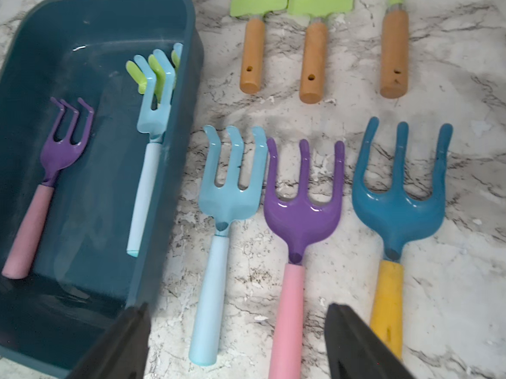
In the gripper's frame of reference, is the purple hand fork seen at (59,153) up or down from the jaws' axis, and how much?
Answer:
65 mm down
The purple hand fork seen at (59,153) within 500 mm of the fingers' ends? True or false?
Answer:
True
